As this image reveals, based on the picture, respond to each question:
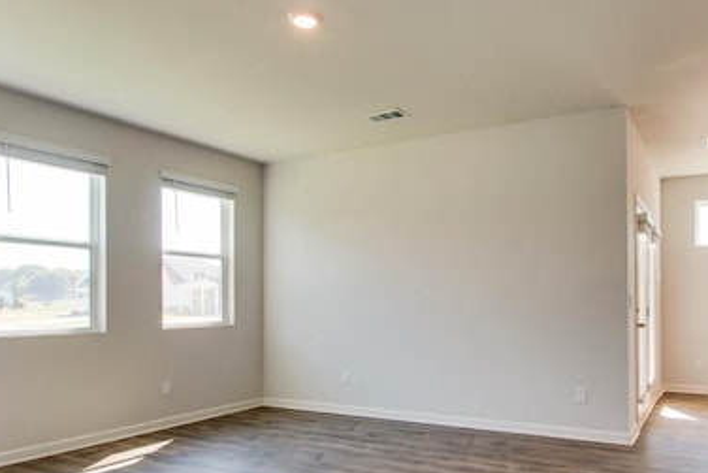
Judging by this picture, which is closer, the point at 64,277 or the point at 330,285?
the point at 64,277

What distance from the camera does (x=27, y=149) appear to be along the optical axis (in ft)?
14.8

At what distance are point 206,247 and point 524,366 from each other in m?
3.41

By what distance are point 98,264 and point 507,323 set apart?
3498mm

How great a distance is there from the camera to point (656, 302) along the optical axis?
608 centimetres

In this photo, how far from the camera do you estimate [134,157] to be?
5.19m

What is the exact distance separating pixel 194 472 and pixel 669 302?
5818 mm

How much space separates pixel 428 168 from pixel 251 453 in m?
2.96

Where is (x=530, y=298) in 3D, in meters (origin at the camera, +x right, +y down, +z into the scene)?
(1.54, 0.54, 4.52)

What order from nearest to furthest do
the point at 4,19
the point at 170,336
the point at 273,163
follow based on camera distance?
the point at 4,19
the point at 170,336
the point at 273,163

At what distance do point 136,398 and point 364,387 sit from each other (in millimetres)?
2050

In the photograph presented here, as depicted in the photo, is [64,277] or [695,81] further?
[64,277]

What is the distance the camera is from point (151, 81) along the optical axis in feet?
13.7

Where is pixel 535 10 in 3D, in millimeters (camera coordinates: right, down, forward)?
(980, -1189, 2920)

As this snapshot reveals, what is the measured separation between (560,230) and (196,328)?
11.8ft

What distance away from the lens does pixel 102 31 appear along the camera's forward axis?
11.3 feet

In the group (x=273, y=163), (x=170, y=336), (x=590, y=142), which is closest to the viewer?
(x=590, y=142)

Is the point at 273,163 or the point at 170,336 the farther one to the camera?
the point at 273,163

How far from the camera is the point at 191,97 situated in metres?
4.44

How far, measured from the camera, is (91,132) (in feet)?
16.1

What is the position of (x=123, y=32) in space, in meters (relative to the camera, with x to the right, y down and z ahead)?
(-1.28, -1.13, 3.45)

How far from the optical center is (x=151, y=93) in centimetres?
440

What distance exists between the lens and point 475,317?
479 cm
